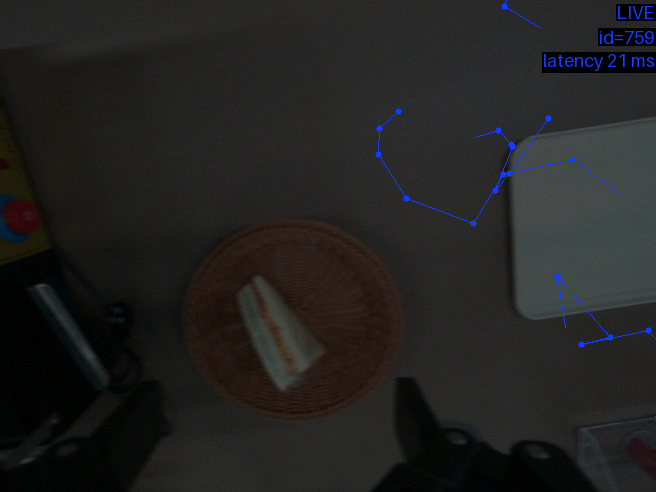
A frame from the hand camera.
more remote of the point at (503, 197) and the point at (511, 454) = the point at (503, 197)
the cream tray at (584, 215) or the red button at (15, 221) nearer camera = the red button
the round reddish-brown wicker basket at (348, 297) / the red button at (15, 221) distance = 16.6 inches
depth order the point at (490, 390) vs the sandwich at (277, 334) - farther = the point at (490, 390)
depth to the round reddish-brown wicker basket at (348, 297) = 22.3 inches
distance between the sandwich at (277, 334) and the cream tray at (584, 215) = 18.0 inches
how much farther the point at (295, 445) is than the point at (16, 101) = 5.3 inches
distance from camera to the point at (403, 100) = 20.5 inches
